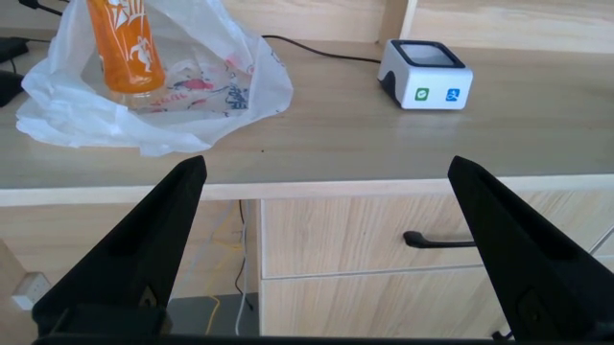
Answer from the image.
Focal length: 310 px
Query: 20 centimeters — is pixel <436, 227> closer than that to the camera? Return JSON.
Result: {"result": false}
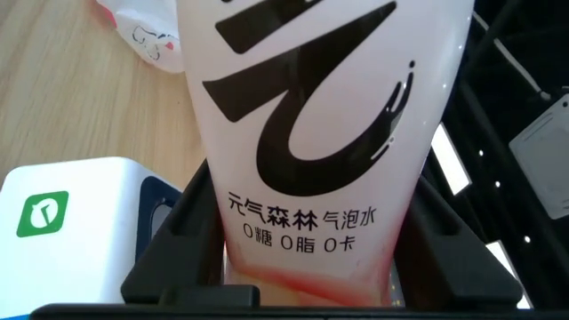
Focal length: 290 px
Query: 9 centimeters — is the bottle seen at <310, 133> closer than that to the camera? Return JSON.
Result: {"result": true}
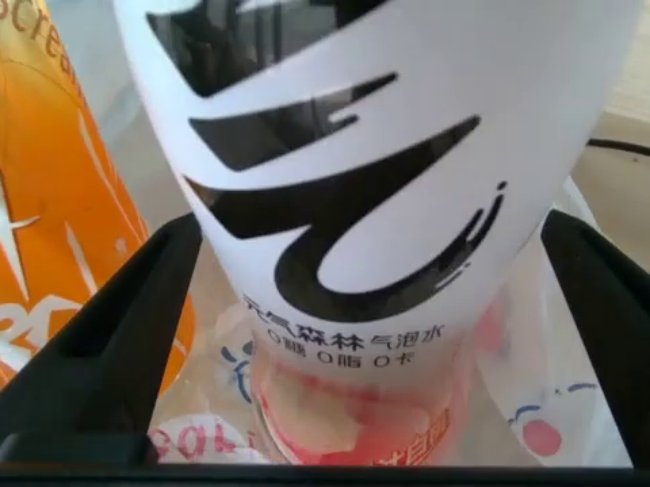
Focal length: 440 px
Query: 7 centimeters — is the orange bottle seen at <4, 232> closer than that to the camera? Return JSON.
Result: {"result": false}
